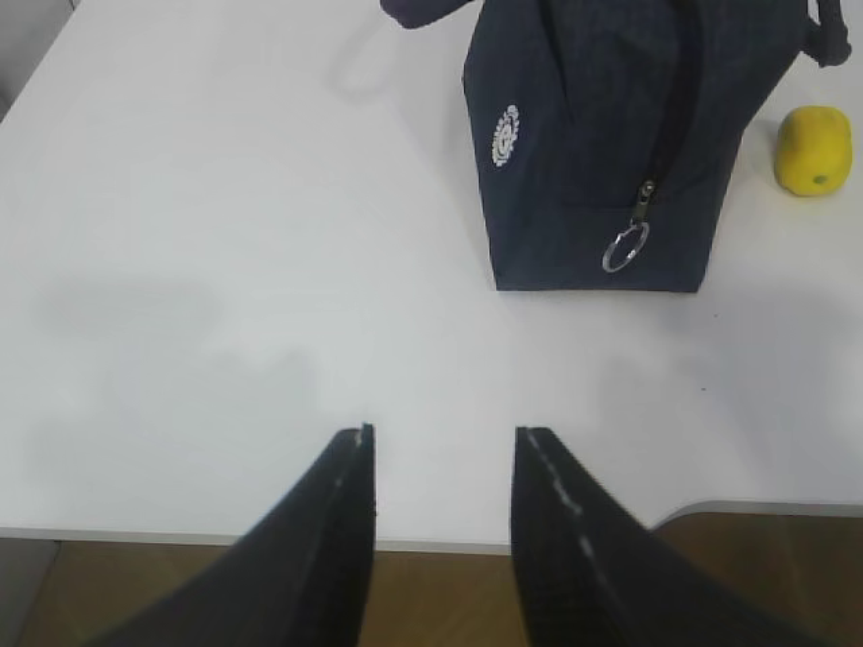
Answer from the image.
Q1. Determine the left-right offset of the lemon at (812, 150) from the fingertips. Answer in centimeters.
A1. right by 24.9 cm

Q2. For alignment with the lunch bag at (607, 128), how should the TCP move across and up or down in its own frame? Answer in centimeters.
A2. right by 8.3 cm, up by 3.7 cm

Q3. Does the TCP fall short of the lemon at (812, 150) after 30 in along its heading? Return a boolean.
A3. false

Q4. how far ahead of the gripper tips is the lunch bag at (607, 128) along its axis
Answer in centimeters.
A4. 24.1 cm

